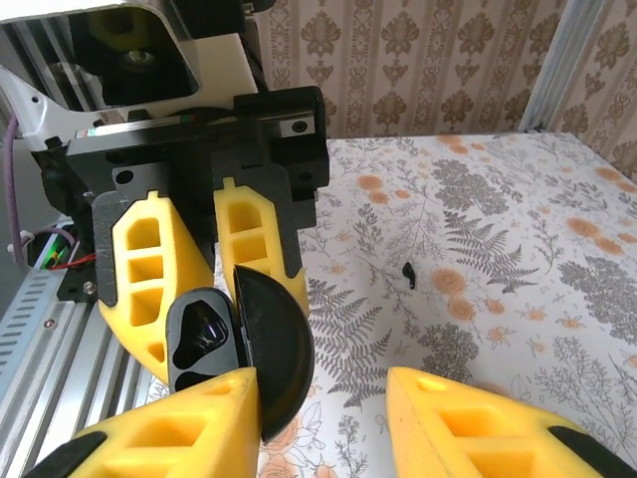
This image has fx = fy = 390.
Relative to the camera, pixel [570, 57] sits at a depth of 722 mm.
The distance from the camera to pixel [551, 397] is 353 mm.
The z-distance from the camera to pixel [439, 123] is 809 mm.
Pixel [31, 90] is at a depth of 346 mm.
